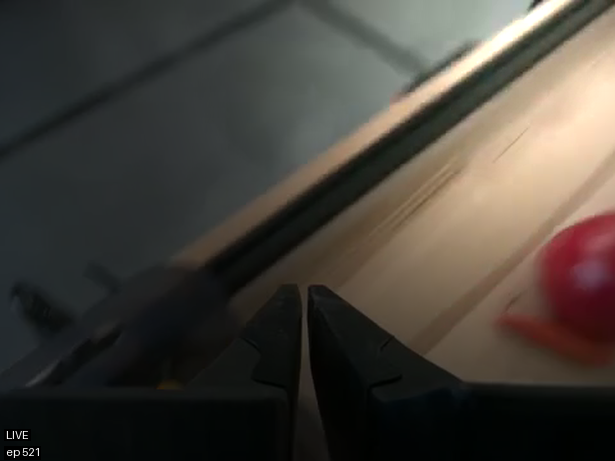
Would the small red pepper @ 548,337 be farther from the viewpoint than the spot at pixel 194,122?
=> No
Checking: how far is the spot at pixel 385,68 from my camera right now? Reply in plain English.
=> Estimated at 5.3 ft.
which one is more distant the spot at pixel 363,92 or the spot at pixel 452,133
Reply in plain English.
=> The spot at pixel 363,92 lies farther out.
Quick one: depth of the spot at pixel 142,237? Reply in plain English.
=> Roughly 4.1 ft from the viewpoint.
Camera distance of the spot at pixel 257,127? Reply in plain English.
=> About 4.8 ft from the camera.
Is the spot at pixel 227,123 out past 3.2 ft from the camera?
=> Yes
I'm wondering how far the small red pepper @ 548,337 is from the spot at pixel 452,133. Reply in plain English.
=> They're about 0.5 ft apart.
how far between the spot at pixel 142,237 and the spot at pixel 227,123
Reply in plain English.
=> ~1.7 ft
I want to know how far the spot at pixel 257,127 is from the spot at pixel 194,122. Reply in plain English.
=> Estimated: 0.8 ft.
